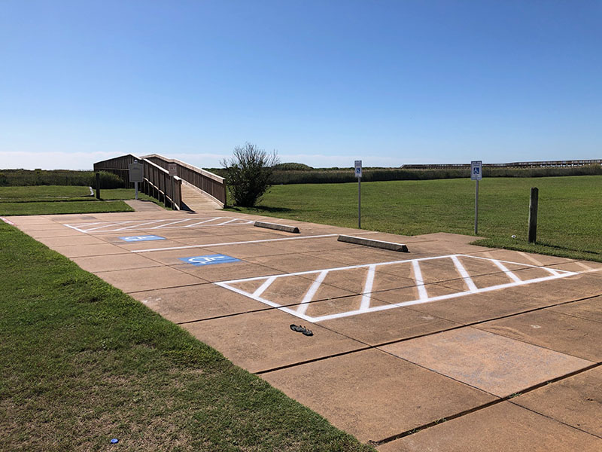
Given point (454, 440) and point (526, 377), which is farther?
point (526, 377)

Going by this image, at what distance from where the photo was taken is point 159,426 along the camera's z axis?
3.63 meters

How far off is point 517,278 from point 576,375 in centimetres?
447

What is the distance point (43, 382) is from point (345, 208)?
2227 centimetres

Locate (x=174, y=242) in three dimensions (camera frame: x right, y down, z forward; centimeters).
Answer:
(-314, 42, 1309)

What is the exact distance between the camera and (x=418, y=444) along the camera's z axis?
11.5 ft

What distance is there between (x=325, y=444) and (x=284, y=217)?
60.0 feet

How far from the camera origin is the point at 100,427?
11.8 ft

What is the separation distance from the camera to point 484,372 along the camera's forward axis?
15.7 feet

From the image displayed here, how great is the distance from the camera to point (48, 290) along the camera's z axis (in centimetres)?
736

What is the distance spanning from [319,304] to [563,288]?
397 cm

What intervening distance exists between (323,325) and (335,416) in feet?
7.62

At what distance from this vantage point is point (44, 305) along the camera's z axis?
652 cm

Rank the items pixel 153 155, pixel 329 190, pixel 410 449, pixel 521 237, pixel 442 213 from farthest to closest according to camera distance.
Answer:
pixel 329 190
pixel 153 155
pixel 442 213
pixel 521 237
pixel 410 449

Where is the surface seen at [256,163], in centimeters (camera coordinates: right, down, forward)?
(-228, -316, 2669)

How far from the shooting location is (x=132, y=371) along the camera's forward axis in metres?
4.56

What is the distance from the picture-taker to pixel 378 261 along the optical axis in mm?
10617

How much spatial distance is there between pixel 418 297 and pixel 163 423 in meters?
4.74

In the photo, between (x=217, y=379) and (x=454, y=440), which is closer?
(x=454, y=440)

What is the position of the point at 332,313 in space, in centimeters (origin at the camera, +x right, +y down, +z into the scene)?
(40, 112, 675)

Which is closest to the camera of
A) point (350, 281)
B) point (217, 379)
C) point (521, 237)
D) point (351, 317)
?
point (217, 379)

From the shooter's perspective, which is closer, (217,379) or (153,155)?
(217,379)

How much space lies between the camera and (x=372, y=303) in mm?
7203
